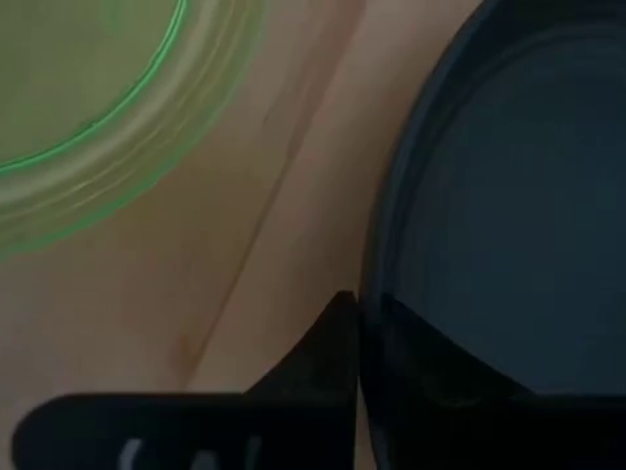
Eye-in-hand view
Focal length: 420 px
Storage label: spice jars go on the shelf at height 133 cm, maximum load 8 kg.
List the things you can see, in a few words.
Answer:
Green translucent plate, dark plate or bowl, wooden surface, black gripper
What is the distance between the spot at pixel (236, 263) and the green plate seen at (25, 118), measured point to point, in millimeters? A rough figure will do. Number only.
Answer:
62
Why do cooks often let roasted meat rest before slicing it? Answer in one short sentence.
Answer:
Resting helps the meat keep more of its juices when it is cut.
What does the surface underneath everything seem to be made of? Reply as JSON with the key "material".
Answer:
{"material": "wood"}
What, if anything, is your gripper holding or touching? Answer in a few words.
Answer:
The rim of a dark dish
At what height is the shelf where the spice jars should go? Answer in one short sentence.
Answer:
The spice jars should go on the shelf at a height of 133 cm.
